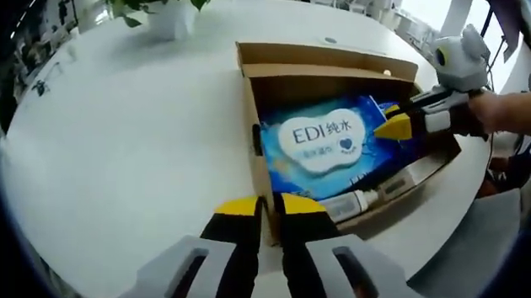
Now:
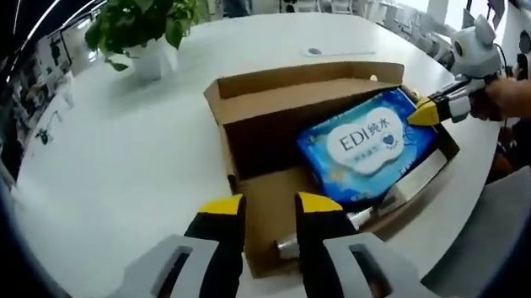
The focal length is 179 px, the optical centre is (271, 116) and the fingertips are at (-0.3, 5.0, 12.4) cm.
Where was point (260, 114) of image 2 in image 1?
[287, 74]
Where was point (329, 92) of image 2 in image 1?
[347, 74]
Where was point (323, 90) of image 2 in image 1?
[341, 72]
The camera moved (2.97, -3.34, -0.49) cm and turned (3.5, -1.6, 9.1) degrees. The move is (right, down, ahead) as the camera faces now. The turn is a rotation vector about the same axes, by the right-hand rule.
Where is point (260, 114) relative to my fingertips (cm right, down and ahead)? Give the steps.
Match in image 1: (287, 74)
Lens distortion: small
Corrected for the turn = (287, 74) rotated by (-3.5, 1.6, -9.1) degrees = (286, 83)
Shift in y = 83 - 114 = -31 px
Pixels from centre = 83 - 116 = -33 px
Depth = (focal length × move down - pixels from centre × move ahead) / shift = (179 × (-3.34) - (-33) × (-0.49)) / (-31) = (-597.86 - 16.17) / (-31) = -614.03 / (-31) = 19.8 cm
Right of the camera = (x - centre x) × depth / focal length = (260 - 271) × 19.8 / 179 = -1.2 cm
Down from the camera = (y - centre y) × depth / focal length = (114 - 116) × 19.8 / 179 = -0.2 cm
Offset = (right, down, depth) - fingertips = (-1.2, -0.2, 19.8) - (-0.3, 5.0, 12.4) = (-0.9, -5.2, 7.4) cm
Between the fingers? no
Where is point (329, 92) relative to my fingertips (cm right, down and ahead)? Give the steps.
Match in image 1: (347, 74)
Lens distortion: too large to triangulate
Depth by eye ≈ 25.2 cm
Right of the camera ≈ 8.6 cm
Down from the camera ≈ -3.6 cm
Offset = (right, down, depth) - fingertips = (8.6, -3.6, 25.2) - (-0.3, 5.0, 12.4) = (8.9, -8.6, 12.8) cm
Between the fingers? no
